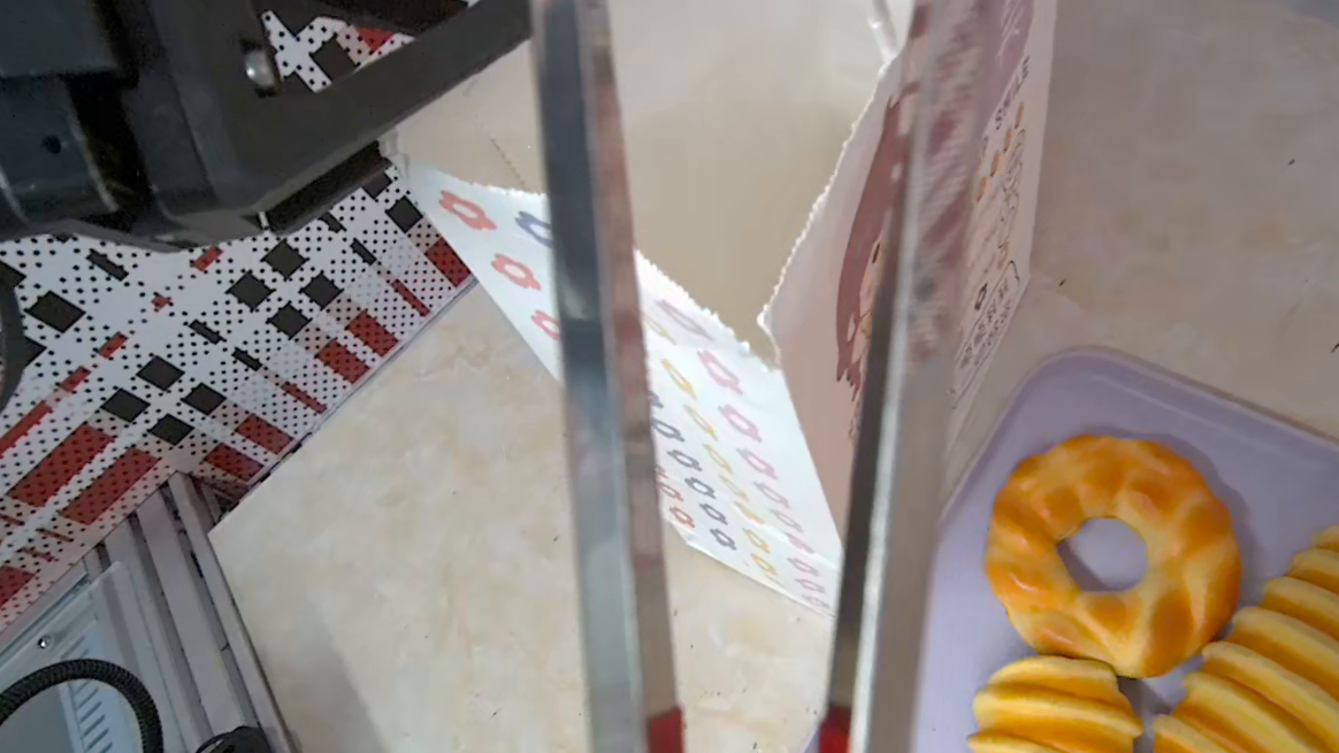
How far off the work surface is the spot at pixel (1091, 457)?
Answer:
It's 1.2 inches up.
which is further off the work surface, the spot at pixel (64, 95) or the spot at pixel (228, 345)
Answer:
The spot at pixel (64, 95) is higher.
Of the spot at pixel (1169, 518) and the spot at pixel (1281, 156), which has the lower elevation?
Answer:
It's the spot at pixel (1281, 156).
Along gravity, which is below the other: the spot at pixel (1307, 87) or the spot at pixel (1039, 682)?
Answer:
The spot at pixel (1307, 87) is lower.
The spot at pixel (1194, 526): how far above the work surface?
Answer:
It's 1.2 inches up.
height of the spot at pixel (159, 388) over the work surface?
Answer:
It's 2.2 inches up.
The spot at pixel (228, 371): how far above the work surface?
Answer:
It's 1.2 inches up.
